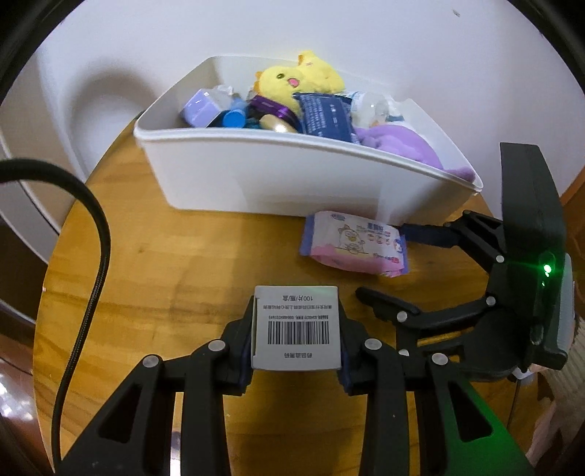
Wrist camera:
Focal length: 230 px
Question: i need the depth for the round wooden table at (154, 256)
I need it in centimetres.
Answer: It's about 15.1 centimetres away.

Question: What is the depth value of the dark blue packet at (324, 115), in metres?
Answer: Roughly 0.163 metres from the viewpoint.

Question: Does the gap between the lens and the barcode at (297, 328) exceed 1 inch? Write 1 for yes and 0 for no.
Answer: 1

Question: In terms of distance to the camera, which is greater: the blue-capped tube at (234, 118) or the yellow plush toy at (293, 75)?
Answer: The yellow plush toy is the farther one.

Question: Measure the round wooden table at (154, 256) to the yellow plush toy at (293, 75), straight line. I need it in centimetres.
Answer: I get 23.6 centimetres.

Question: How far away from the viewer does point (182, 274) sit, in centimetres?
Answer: Somewhere near 15.0 centimetres.

